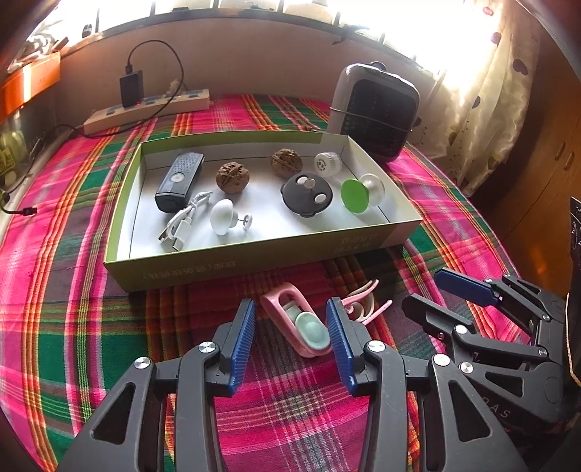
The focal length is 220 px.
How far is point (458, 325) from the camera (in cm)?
9.4
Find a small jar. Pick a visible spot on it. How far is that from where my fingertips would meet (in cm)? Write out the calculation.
Where the fingertips would meet: at (290, 305), depth: about 13.1 cm
Small jar: at (327, 163), depth: about 21.9 cm
Forward = object depth - fingertip depth = 21.9 - 13.1 = 8.8 cm
Right of the fingertips: about 3.8 cm
Down from the fingertips: about -12.1 cm
Straight-line distance = sqrt(forward^2 + right^2 + down^2) = sqrt(8.8^2 + 3.8^2 + (-12.1)^2) = 15.4 cm
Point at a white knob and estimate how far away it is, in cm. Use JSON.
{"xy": [223, 216], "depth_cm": 14.8}
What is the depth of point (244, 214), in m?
0.181
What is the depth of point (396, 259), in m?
0.186
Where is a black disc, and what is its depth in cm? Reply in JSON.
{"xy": [307, 194], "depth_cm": 18.6}
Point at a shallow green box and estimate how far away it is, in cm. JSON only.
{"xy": [254, 256], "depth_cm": 13.3}
